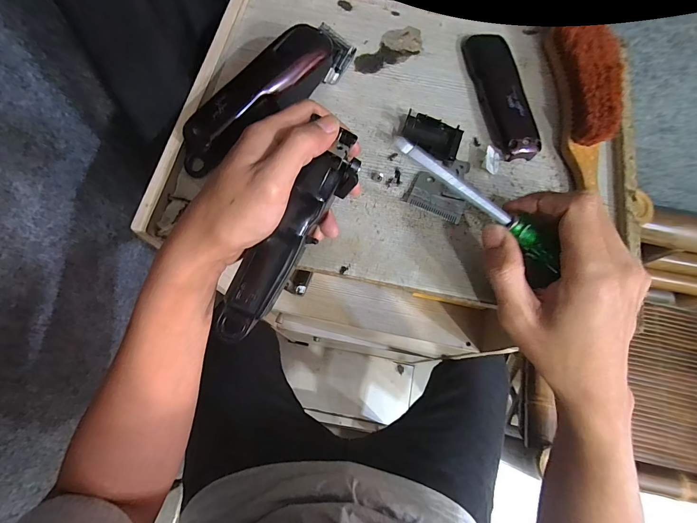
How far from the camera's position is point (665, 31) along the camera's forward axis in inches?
14.48

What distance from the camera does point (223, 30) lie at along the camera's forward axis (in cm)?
33.6

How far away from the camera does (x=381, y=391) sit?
108.9 centimetres

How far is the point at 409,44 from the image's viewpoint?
13.64 inches

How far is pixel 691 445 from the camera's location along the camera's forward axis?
0.762 m

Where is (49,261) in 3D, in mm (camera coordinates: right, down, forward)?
(-367, 0, 423)

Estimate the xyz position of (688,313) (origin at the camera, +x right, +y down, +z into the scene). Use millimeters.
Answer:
(838, 127, 849)

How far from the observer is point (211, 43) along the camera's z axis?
1.081ft

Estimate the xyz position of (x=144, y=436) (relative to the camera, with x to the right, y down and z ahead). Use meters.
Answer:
(-0.163, 0.139, 0.275)

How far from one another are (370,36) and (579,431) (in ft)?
1.264

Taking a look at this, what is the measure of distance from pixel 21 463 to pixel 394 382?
2.874 feet

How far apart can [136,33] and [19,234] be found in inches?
10.80

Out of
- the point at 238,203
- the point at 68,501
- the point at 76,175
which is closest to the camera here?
the point at 238,203

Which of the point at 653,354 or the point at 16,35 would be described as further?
the point at 653,354

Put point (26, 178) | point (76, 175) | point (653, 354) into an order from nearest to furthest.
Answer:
point (26, 178)
point (76, 175)
point (653, 354)

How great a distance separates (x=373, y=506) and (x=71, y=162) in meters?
0.581

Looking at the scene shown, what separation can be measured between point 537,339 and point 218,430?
50.8cm

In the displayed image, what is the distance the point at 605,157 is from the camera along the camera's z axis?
1.010ft

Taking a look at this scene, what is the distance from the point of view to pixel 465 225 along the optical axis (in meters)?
0.289

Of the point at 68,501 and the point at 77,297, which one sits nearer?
the point at 68,501

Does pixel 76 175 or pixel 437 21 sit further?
pixel 76 175

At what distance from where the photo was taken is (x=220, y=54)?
0.328 meters

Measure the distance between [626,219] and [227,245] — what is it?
12.30 inches
